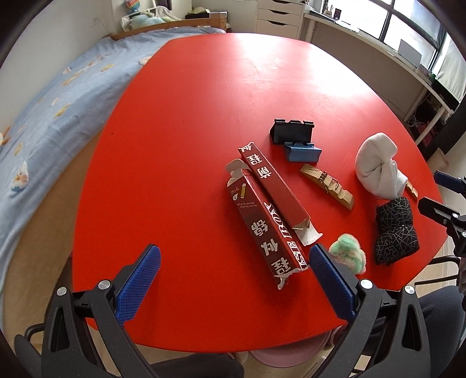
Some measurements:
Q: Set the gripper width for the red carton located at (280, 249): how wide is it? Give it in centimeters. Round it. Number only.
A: 2
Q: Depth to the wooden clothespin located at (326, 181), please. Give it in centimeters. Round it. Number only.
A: 14
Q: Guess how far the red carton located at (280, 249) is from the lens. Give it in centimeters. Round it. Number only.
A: 10
